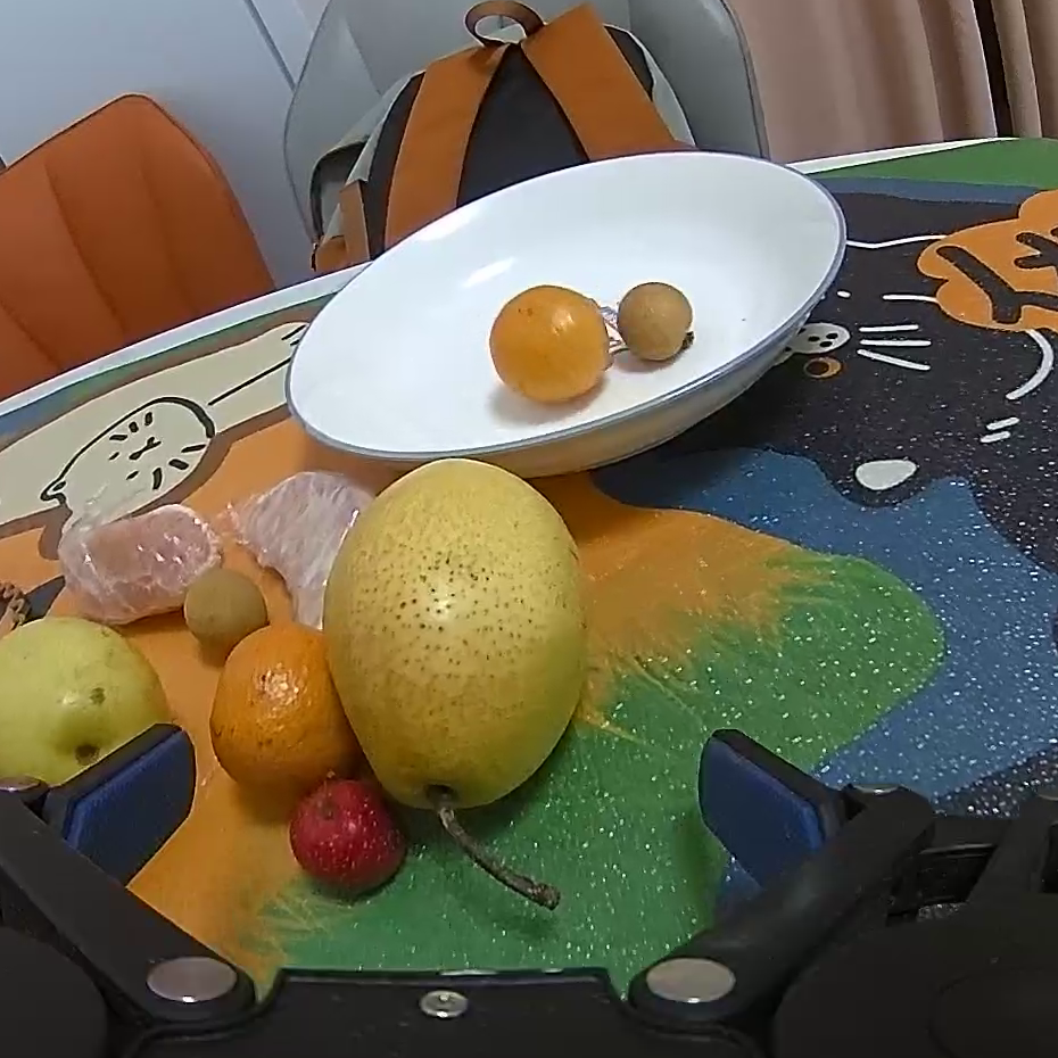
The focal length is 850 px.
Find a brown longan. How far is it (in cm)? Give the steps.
Position in the image: (652, 320)
Edge pixels: (654, 282), (654, 362)
Size in the image = 362 − 282 = 80 px
Real size ≈ 2.7 cm
Depth = focal length × real size / size in the image = 850 × 2.7 / 80 = 28.7 cm
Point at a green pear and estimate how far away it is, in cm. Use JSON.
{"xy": [59, 694], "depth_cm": 19.8}
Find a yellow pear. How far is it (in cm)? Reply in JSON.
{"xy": [461, 628], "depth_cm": 16.5}
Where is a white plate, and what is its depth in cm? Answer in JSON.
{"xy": [420, 360], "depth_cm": 33.2}
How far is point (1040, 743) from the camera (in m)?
0.141
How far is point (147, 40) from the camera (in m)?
0.931
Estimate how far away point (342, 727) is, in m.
0.194
